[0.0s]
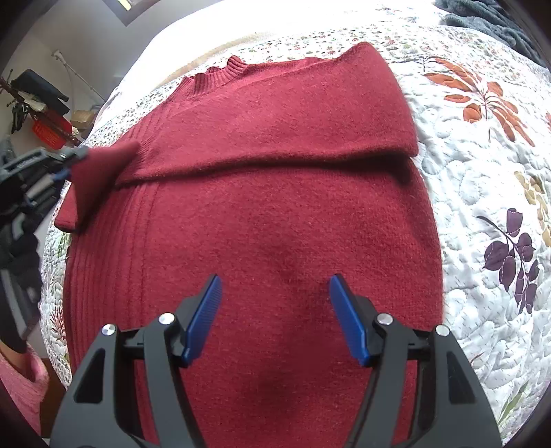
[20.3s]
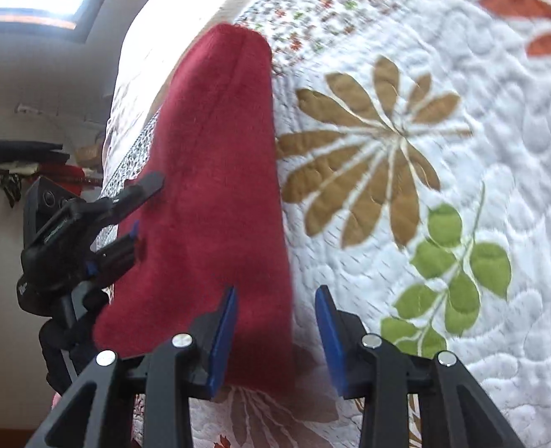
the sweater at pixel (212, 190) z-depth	15.5 cm
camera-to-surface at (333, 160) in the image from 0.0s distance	15.0 cm
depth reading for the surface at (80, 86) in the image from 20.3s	151.1 cm
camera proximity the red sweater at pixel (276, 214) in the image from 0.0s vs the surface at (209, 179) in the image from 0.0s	The red sweater at pixel (276, 214) in the image from 0.0s
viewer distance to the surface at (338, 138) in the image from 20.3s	14.2 cm
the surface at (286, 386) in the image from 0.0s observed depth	11.1 cm
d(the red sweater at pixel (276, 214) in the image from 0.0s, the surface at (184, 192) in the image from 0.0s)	9.7 cm
